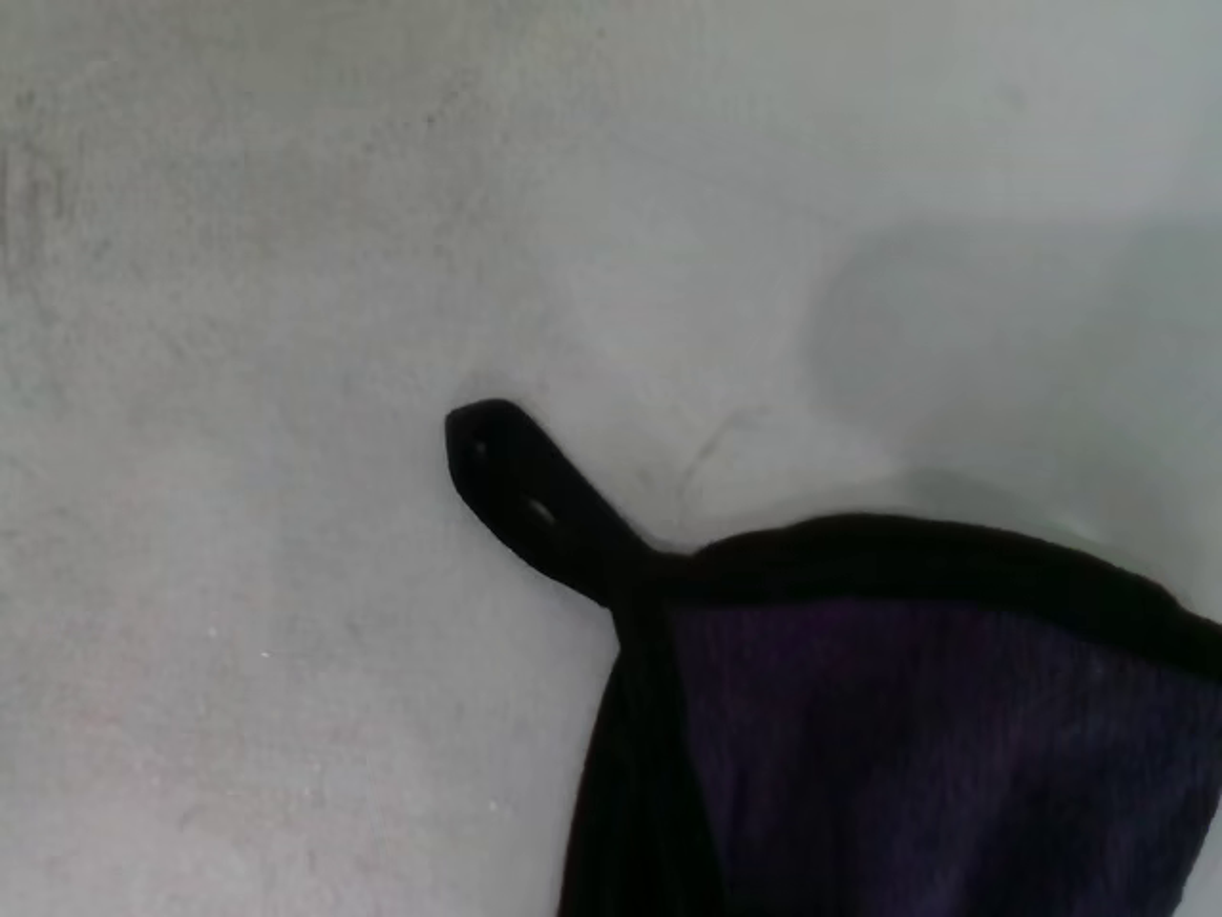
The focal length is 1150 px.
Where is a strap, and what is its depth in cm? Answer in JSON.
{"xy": [510, 472], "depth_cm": 19.4}
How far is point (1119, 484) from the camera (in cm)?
20.5
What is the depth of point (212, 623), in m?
0.188
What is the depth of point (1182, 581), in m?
0.204
